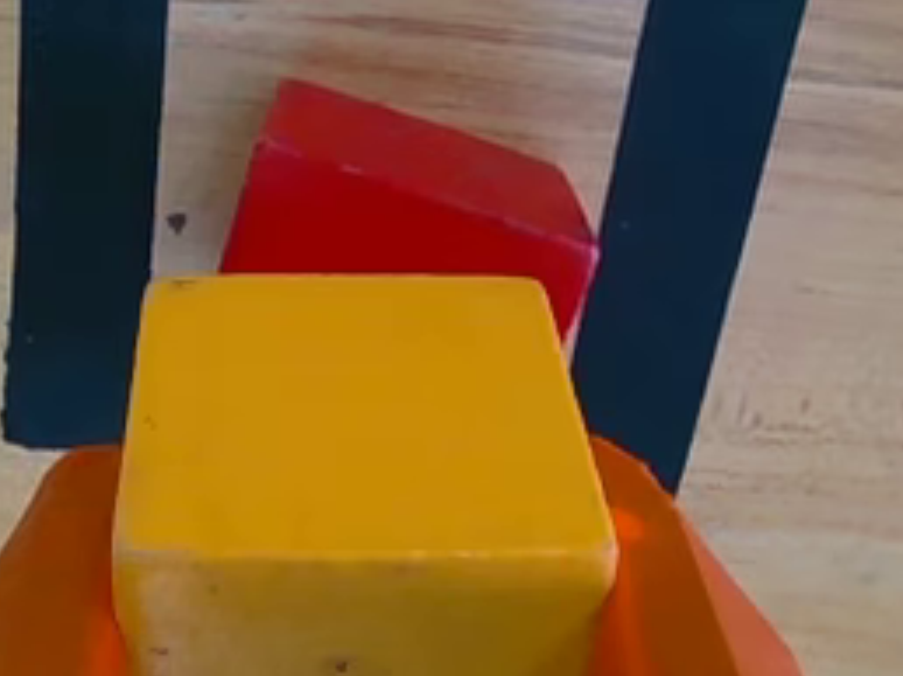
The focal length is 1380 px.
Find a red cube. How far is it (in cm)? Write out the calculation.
Position in the image: (411, 194)
Edges: (247, 172), (597, 255)
Size in the image = sqrt((597 - 247)^2 + (255 - 172)^2) = 360 px
True size: about 3.9 cm
Distance = focal length * true size / size in the image = 1380 * 3.9 / 360 = 14.9 cm
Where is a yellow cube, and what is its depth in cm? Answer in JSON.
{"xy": [358, 499], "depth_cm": 11.8}
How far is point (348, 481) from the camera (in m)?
0.12
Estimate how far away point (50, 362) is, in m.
0.20
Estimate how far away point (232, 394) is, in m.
0.13
